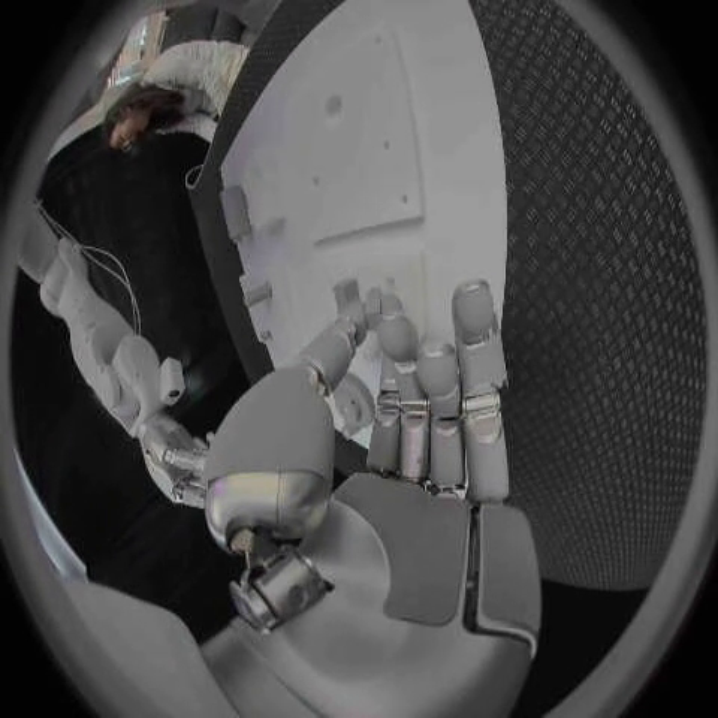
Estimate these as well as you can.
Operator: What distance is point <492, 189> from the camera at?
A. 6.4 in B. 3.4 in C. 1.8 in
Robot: B
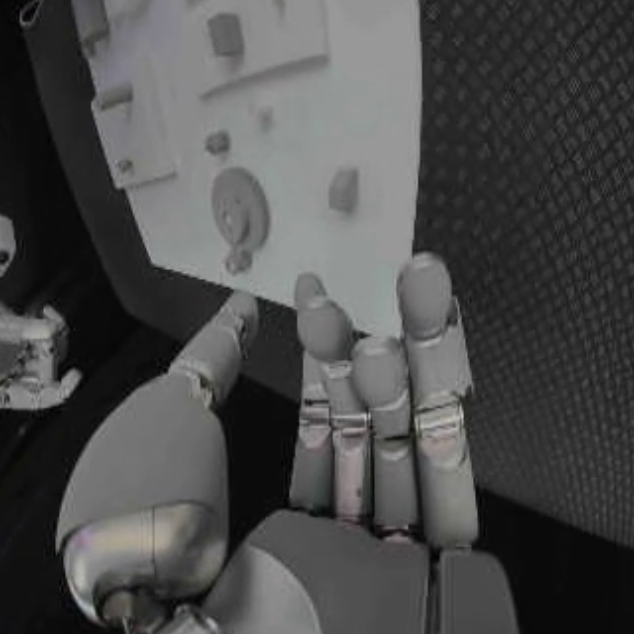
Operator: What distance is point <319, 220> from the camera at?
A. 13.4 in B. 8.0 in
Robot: B
